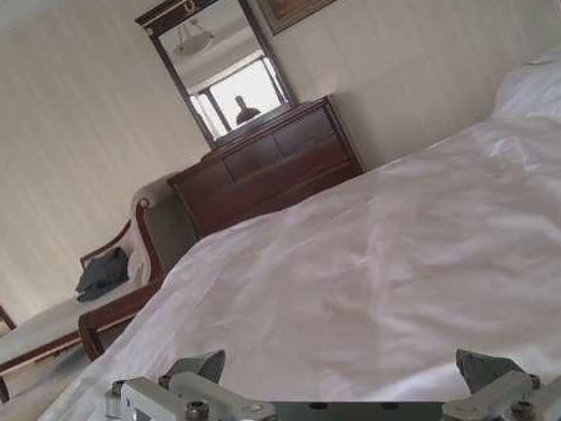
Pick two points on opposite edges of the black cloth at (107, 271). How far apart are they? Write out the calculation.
Real span ~ 39.4 cm
Edges: (76, 287), (127, 262)
Span in the image = sqrt((127 - 76)**2 + (287 - 262)**2) = 57 px
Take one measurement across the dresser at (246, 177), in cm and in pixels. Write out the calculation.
Real span ~ 112.7 cm
Edges: (184, 206), (343, 133)
Span in the image = sqrt((343 - 184)**2 + (206 - 133)**2) = 175 px
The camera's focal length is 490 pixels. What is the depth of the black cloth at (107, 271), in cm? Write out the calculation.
Depth = focal length * real span / span in the image = 490 * 39.4 / 57 = 338.7 cm
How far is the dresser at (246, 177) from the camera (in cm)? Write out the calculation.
Depth = focal length * real span / span in the image = 490 * 112.7 / 175 = 315.6 cm
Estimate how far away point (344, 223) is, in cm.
107.0
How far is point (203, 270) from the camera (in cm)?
131.5
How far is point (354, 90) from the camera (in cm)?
332.4
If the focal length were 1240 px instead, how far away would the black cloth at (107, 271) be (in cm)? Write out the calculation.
Depth = focal length * real span / span in the image = 1240 * 39.4 / 57 = 857.1 cm
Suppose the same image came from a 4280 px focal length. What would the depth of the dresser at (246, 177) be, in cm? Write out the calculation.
Depth = focal length * real span / span in the image = 4280 * 112.7 / 175 = 2756.3 cm
